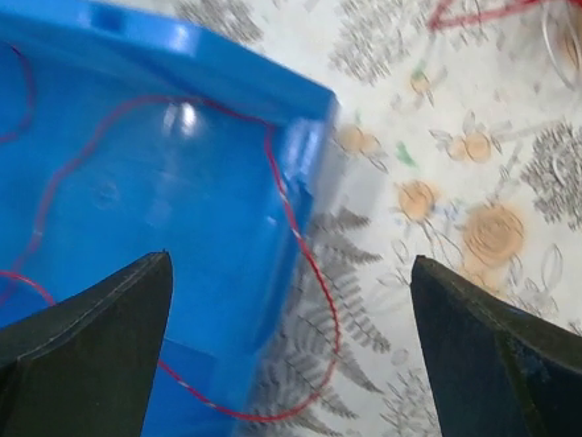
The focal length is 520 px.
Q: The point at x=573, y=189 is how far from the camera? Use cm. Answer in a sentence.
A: The distance between the camera and the point at x=573, y=189 comes out to 24.0 cm.
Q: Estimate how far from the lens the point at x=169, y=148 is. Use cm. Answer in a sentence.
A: In camera coordinates, the point at x=169, y=148 has a depth of 27.4 cm.
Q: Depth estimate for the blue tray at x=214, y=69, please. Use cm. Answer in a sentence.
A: The blue tray at x=214, y=69 appears at a camera distance of 16.4 cm.
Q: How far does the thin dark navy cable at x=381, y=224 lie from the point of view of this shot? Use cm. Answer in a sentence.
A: I can't find the thin dark navy cable in this picture.
